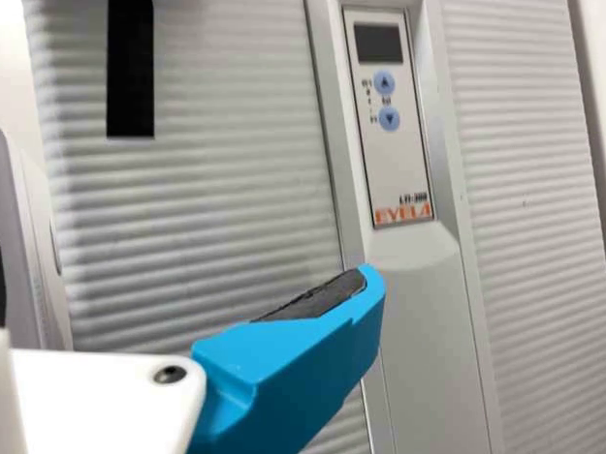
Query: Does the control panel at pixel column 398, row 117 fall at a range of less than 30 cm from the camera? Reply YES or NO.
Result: YES
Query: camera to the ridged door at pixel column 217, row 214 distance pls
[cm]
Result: approx. 19 cm
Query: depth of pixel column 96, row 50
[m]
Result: approx. 0.17 m
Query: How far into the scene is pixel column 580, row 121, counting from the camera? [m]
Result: approx. 0.25 m
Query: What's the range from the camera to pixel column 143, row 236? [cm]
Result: approx. 18 cm
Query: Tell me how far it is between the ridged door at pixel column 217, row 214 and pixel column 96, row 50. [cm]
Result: approx. 8 cm
